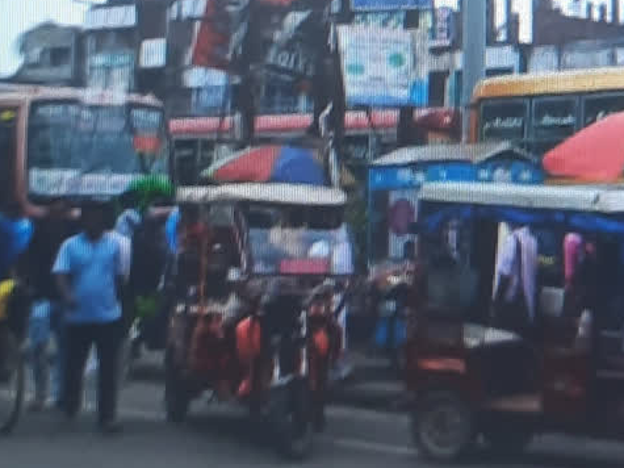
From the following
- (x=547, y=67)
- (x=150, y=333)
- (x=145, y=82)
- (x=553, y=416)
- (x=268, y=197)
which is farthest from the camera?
(x=547, y=67)

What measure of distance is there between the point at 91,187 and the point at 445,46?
52.4 feet

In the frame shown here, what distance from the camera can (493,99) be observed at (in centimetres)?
1723

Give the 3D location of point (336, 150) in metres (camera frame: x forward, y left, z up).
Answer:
(16.96, -0.28, 0.95)

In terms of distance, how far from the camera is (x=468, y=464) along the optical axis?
9946mm

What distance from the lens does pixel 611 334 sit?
30.8 feet

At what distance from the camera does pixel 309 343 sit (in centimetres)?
1008

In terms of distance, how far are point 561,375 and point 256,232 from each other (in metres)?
2.65

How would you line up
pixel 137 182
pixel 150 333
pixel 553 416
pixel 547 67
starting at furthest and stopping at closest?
pixel 547 67
pixel 137 182
pixel 150 333
pixel 553 416

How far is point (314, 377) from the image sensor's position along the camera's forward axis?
400 inches

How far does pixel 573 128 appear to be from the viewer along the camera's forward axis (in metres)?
16.2

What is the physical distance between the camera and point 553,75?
16.7 m

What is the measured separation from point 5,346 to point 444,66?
22148mm

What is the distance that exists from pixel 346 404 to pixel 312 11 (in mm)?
5369

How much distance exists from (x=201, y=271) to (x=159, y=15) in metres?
13.2

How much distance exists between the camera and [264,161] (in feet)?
51.1

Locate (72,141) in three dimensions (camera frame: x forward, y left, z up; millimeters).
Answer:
(17125, 2723, 1056)

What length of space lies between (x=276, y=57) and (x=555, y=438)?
23.5ft

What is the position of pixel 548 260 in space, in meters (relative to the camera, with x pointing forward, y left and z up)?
(14.08, -2.25, -0.26)

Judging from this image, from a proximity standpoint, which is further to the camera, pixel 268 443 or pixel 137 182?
pixel 137 182

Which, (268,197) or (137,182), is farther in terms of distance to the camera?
(137,182)

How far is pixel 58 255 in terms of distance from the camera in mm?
11092
